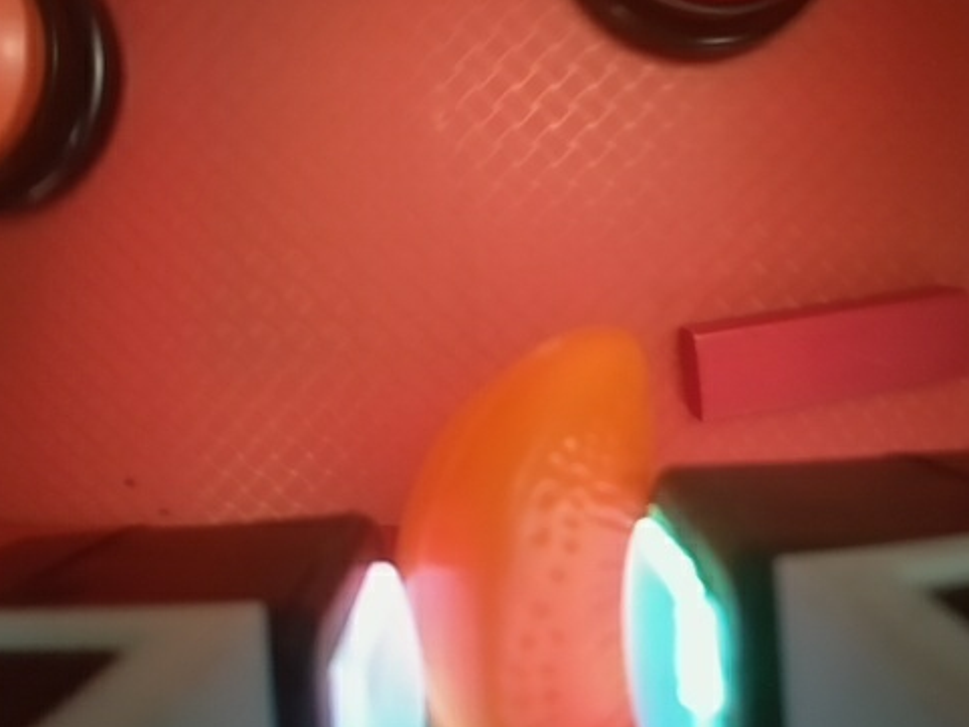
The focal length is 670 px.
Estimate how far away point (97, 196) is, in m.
0.20
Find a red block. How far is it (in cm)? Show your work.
Pixel: (831, 353)
Edges: (821, 306), (836, 402)
Size in pixels = √((836 - 821)² + (402 - 306)²) = 97 px
Real size ≈ 3.0 cm
Depth = focal length × real size / size in pixels = 670 × 3.0 / 97 = 20.7 cm
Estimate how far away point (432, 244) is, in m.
0.21
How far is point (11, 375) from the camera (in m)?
0.21
